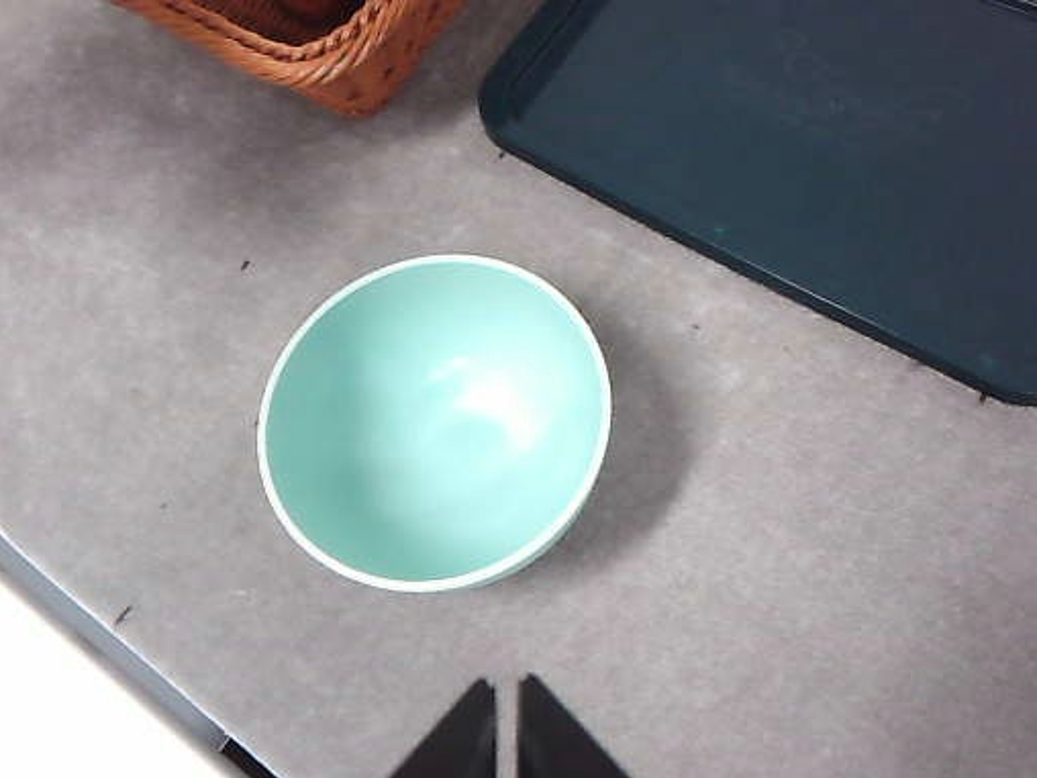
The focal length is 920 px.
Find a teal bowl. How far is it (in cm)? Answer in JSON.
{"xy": [437, 409], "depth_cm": 36.2}
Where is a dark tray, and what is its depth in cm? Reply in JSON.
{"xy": [919, 164], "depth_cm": 35.6}
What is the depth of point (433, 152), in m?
0.41
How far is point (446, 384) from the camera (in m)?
0.36
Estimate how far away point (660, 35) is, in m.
0.40
